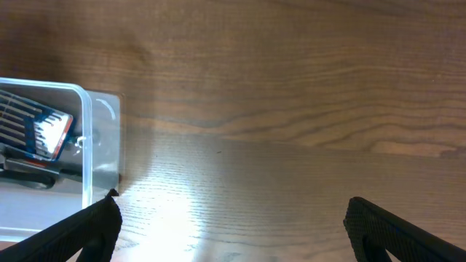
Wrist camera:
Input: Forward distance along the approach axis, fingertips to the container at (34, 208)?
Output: 21 centimetres
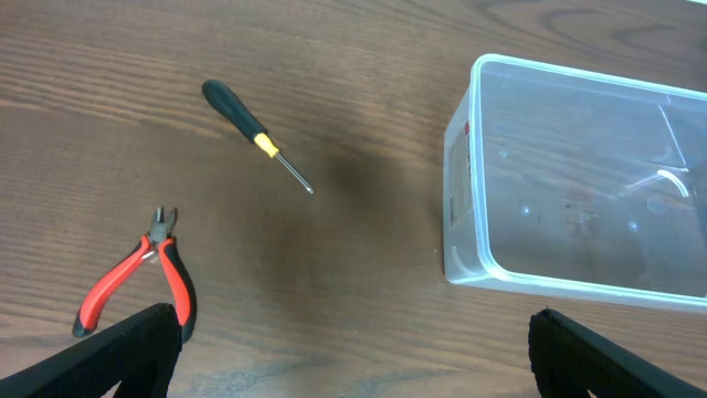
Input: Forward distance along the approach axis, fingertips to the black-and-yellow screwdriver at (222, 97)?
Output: 28 centimetres
